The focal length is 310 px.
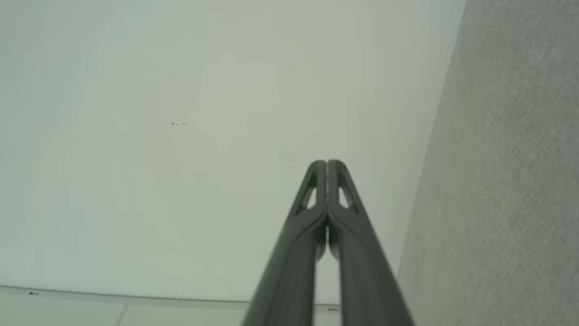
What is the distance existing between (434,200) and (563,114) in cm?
23.8

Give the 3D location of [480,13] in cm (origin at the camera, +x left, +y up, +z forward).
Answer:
(-17.6, 13.9, 25.5)

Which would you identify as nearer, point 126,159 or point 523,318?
point 523,318

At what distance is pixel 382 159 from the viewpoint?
69.0 centimetres

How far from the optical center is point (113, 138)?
2.436ft

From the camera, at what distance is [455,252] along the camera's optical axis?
30.3 cm

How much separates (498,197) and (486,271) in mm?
68

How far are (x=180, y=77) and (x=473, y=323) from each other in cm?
62.7

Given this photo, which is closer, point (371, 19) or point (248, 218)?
point (371, 19)

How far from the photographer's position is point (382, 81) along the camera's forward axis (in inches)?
22.70

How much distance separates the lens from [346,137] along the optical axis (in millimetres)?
668

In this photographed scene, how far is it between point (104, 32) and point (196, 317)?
2.452ft

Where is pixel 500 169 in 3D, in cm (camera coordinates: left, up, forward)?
(-16.4, -0.5, 21.7)

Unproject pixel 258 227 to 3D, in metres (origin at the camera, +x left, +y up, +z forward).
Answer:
(0.085, -0.180, 0.870)

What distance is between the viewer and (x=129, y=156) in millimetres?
768

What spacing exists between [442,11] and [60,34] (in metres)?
0.71

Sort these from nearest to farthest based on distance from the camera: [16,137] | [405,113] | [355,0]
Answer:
[355,0]
[405,113]
[16,137]

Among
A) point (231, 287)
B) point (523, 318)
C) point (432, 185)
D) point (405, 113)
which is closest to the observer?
point (523, 318)

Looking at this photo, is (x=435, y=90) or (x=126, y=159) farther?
(x=126, y=159)

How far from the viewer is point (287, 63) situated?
0.59 metres

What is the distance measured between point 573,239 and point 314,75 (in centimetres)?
50.5

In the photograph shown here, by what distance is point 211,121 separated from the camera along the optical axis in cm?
68.7

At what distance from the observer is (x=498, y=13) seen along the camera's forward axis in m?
0.22
